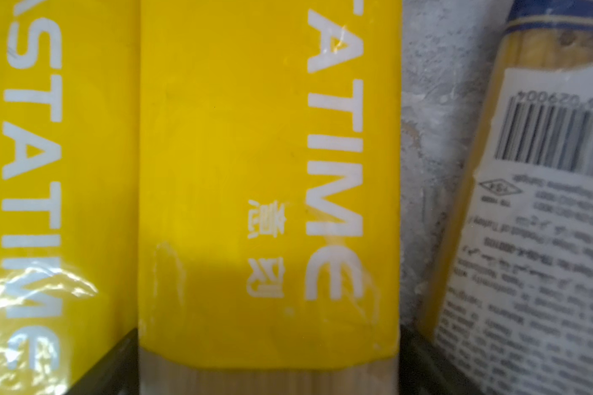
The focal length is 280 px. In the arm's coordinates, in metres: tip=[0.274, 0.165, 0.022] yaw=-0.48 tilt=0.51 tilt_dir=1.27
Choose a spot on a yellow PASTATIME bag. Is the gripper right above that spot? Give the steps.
Yellow PASTATIME bag: pixel (24, 181)
Spot straight below the gripper: (267, 343)
Offset right in the image ~ -0.069 m
Offset up in the image ~ 0.050 m
Image right, in the arm's axes = (cos(yaw), sin(yaw)) = (cos(-0.48), sin(-0.48)) = (0.887, -0.462)
Image up, in the arm's axes = (-sin(yaw), cos(yaw)) = (0.462, 0.887)
Move = offset right * image right + offset up * image up = -0.069 * (0.887, -0.462) + 0.050 * (0.462, 0.887) = (-0.038, 0.076) m
Goal = tip + move = (0.274, 0.165) + (-0.038, 0.076) = (0.236, 0.241) m
Distance to move = sqrt((-0.038)**2 + 0.076**2) = 0.085 m
Lined up (within 0.02 m)? 0.085 >= 0.02, so no
